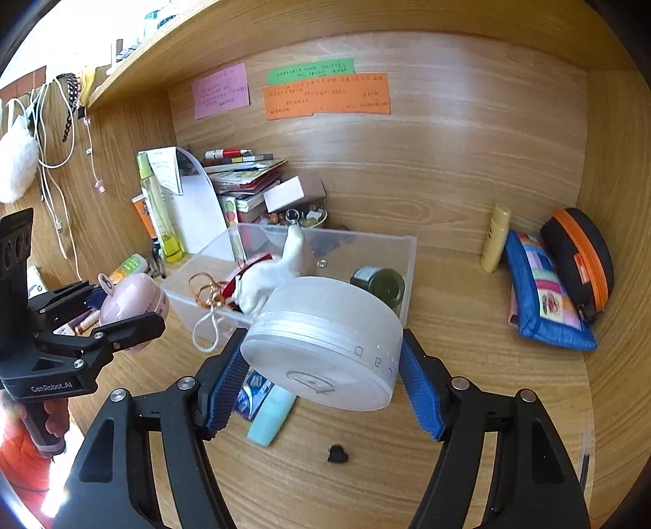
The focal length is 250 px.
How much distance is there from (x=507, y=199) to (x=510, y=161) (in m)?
0.059

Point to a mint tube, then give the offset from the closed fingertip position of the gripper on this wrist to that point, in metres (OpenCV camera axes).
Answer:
(271, 417), offset (-0.044, 0.089, 0.055)

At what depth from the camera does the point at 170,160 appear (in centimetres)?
27.5

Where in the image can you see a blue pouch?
(545,301)

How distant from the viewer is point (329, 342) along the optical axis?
7.5 cm

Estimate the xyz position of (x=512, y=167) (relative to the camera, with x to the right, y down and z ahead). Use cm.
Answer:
(27.4, -14.8, 26.0)

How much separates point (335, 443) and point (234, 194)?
1.171 feet

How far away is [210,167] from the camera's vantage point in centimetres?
39.1

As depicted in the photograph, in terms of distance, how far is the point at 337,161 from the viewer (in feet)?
1.233

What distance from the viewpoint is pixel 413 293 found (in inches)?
12.24

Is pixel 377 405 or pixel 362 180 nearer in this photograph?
pixel 377 405

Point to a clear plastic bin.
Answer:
(368, 240)

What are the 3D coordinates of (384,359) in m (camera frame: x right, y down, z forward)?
(0.021, 0.031, 0.081)

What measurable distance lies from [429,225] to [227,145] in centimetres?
40.4

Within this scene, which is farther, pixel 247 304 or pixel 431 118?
pixel 431 118

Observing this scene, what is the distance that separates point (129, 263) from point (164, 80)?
365 millimetres

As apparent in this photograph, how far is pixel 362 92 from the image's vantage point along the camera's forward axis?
0.294m

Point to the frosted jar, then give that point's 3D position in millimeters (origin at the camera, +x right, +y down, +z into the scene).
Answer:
(326,346), at (1, 23, 75)

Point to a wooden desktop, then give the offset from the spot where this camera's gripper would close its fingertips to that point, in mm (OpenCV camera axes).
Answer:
[502,363], offset (192, 63, 76)

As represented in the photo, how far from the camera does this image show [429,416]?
6.5 cm

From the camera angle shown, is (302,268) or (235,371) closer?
(235,371)

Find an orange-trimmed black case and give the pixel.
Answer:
[578, 256]

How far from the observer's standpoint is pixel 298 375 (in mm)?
93
